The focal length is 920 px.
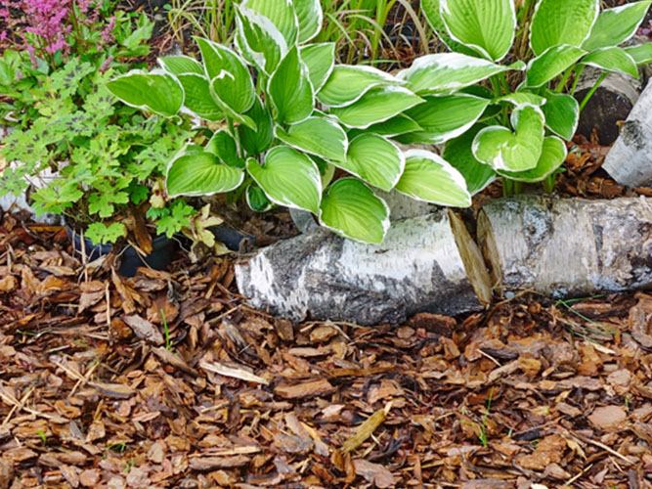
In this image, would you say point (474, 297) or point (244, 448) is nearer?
point (244, 448)

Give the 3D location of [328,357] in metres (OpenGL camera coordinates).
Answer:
(0.01, -0.35, -2.85)

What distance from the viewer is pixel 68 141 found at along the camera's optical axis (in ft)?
9.77

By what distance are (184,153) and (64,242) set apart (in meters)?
0.75

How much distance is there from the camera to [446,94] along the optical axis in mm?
2928

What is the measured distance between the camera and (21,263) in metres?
3.14

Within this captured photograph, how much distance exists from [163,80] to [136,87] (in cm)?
8

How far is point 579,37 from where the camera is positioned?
2938 millimetres

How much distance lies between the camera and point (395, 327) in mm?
2971

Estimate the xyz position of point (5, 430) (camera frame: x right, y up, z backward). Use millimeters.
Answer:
(-871, -506, -2478)

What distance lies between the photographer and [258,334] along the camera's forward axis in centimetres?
291

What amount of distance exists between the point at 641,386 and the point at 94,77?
204cm

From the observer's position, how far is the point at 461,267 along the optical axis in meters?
2.85

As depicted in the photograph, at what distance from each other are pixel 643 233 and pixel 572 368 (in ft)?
1.75

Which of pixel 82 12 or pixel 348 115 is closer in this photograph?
pixel 348 115

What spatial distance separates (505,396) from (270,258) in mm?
856

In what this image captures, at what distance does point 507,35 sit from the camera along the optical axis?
294 centimetres

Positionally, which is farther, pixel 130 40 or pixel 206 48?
pixel 130 40

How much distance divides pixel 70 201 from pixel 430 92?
1166mm

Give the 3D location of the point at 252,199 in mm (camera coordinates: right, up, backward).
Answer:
(-236, 146, -2954)

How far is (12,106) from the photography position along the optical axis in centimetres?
331
